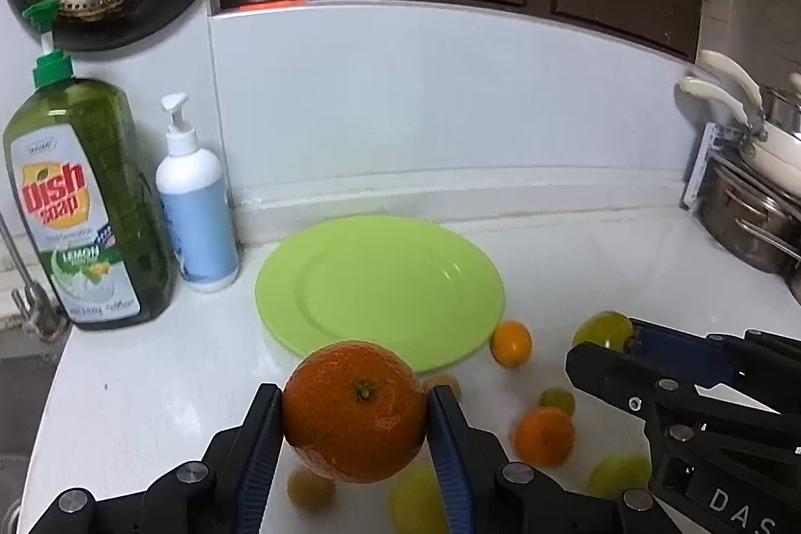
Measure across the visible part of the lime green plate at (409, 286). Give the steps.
Real span ≈ 21.9 cm
Edges: (259, 273), (503, 308)
Span in pixels = √((503 − 259)² + (308 − 273)²) = 246 px
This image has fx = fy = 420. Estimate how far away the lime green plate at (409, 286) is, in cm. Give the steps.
Distance from the camera = focal length × real span / span in pixels = 420 × 21.9 / 246 = 37.4 cm
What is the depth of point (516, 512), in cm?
6.6
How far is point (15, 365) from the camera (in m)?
0.327
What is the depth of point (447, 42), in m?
0.365
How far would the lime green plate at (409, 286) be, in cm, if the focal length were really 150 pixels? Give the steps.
Distance from the camera = focal length × real span / span in pixels = 150 × 21.9 / 246 = 13.4 cm
